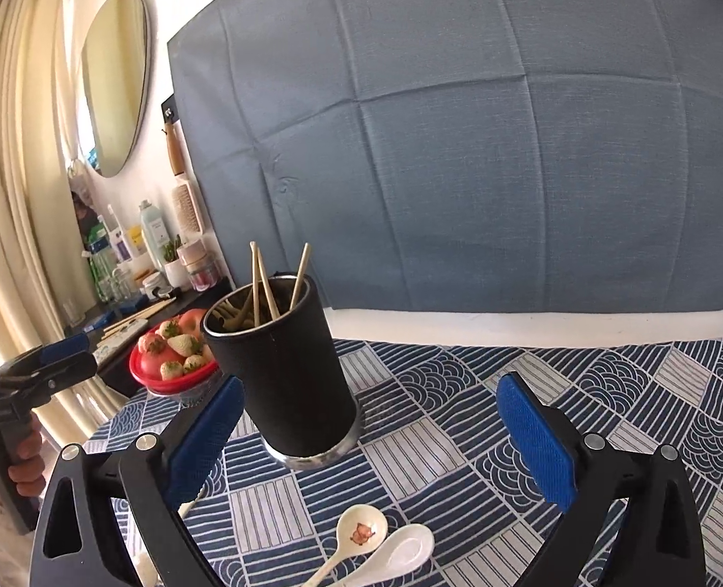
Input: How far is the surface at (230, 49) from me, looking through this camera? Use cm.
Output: 35.9 centimeters
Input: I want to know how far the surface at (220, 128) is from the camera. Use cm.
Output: 44.5 centimeters
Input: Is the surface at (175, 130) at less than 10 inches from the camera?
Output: no
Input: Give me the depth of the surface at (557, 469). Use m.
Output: 0.062 meters
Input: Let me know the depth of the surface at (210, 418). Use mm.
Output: 84 millimeters
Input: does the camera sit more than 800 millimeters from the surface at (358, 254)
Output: no
